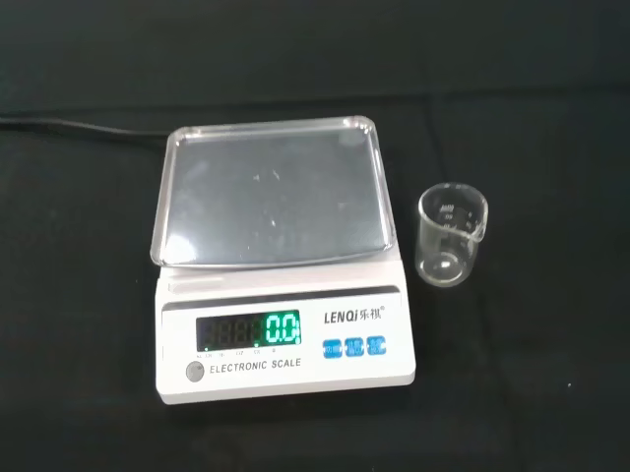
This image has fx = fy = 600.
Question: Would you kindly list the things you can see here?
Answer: Electronic scale, glass beaker, black cable, black cloth-like surface

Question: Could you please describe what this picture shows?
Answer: A white electronic scale with a lit green display sits on a black surface, with an empty clear glass beaker to its right.

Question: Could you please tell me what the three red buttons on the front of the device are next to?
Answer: The three buttons are actually blue, and they are just below the LENQi brand name.

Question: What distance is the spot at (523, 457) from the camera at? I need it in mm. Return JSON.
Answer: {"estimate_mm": 415}

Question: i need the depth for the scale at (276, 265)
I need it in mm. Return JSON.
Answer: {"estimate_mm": 450}

